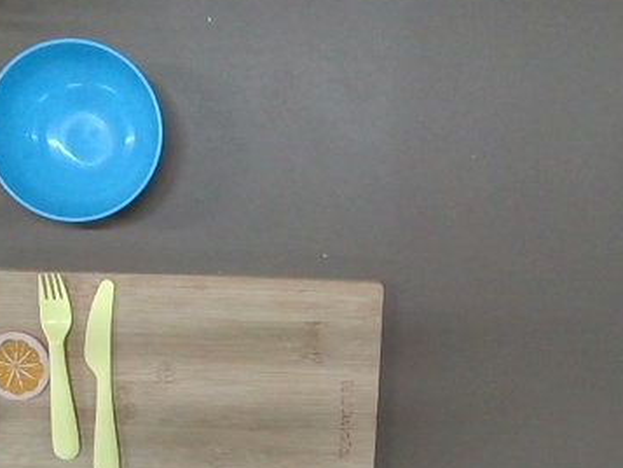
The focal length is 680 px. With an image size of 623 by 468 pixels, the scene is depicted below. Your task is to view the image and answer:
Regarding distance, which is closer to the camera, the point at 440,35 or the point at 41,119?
the point at 41,119

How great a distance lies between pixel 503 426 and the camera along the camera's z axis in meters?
0.588

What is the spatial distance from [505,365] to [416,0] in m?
0.312

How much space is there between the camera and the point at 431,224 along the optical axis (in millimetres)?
575

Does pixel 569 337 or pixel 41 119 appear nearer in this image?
pixel 41 119

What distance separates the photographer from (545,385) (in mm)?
589

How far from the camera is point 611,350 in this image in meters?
0.591

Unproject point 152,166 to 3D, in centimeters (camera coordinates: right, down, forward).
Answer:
(-12.2, -5.1, 51.4)

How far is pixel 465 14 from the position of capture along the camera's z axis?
1.862ft

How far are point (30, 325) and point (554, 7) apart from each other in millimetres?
502

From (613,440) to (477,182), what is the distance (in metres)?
0.257

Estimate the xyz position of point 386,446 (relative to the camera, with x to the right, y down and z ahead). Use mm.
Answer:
(65, 184, 581)

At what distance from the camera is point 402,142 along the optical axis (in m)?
0.569

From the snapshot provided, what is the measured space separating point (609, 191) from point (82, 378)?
468mm

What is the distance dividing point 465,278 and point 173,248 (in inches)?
9.69

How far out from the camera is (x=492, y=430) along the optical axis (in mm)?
587

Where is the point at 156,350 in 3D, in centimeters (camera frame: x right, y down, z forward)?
(-13.0, 9.7, 55.2)

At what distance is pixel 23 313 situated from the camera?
1.776 feet

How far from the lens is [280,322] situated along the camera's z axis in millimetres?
560

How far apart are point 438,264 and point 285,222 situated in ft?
0.439

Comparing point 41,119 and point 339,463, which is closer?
point 41,119
